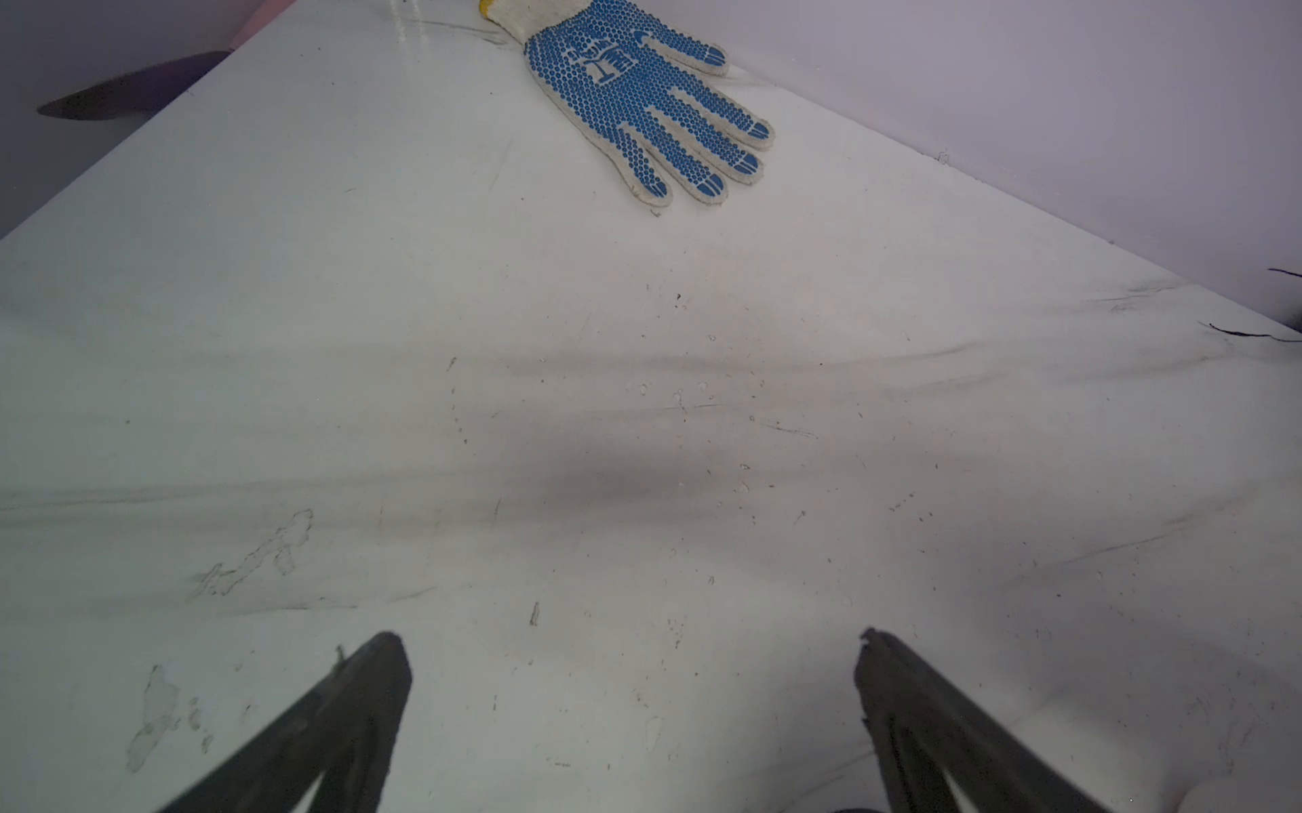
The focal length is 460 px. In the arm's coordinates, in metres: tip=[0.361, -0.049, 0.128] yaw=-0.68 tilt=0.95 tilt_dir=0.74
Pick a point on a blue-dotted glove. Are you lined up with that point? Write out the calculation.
Blue-dotted glove: pixel (644, 108)
Spot straight below the gripper: (586, 652)
Error right in the picture ≈ 0.021 m
Error up in the picture ≈ 0.316 m
Picture right, in the arm's axes = (cos(yaw), sin(yaw)) = (cos(-0.68), sin(-0.68)) = (0.778, -0.629)
Picture up, in the arm's axes = (-sin(yaw), cos(yaw)) = (0.629, 0.778)
Move = error right × picture right + error up × picture up = 0.021 × (0.778, -0.629) + 0.316 × (0.629, 0.778) = (0.215, 0.233) m
New position = tip + move = (0.361, -0.049) + (0.215, 0.233) = (0.576, 0.184) m
Length of the move = √(0.215² + 0.233²) = 0.317 m
Lined up (within 0.02 m)? 0.317 ≥ 0.02, so no
